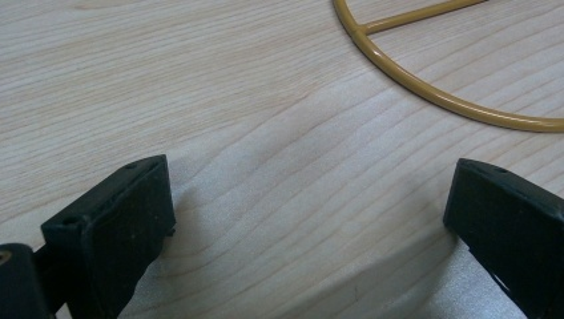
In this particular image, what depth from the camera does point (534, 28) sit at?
136 millimetres

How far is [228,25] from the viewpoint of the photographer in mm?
137

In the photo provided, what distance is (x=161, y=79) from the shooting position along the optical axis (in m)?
0.124

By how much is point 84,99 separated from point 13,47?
1.96 inches

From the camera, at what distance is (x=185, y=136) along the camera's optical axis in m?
0.112

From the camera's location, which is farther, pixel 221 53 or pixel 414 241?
pixel 221 53

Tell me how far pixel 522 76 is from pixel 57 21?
21.5cm

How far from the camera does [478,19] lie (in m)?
0.139

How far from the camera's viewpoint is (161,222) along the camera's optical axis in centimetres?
7.8

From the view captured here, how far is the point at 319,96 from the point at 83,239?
95mm

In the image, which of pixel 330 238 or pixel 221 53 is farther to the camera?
pixel 221 53

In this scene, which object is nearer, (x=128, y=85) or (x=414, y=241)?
(x=414, y=241)

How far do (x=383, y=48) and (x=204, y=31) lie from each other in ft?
0.274

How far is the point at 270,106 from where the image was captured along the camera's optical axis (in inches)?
4.63

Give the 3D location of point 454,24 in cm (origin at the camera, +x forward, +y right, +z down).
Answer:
(13.7, 8.2, -6.5)

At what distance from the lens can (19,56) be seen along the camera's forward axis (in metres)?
0.129

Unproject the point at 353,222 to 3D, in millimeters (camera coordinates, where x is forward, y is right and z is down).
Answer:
(98, 24, 21)
